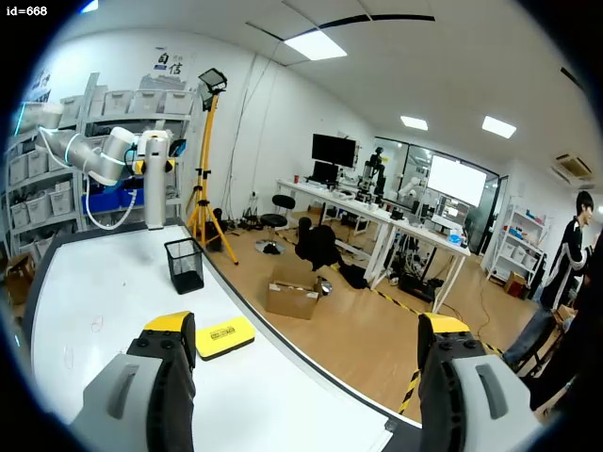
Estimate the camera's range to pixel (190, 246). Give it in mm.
Estimated at 417 mm.

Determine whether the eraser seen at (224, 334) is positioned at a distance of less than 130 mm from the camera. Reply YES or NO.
NO

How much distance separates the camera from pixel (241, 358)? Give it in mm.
269 mm from the camera.

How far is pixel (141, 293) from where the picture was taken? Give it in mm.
Roughly 316 mm from the viewpoint.

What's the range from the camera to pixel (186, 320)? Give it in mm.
Estimated at 79 mm.

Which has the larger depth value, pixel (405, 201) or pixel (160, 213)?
I'd go with pixel (405, 201).

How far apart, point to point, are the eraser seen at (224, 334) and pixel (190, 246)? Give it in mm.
It's about 239 mm.

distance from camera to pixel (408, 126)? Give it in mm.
4041 mm from the camera.

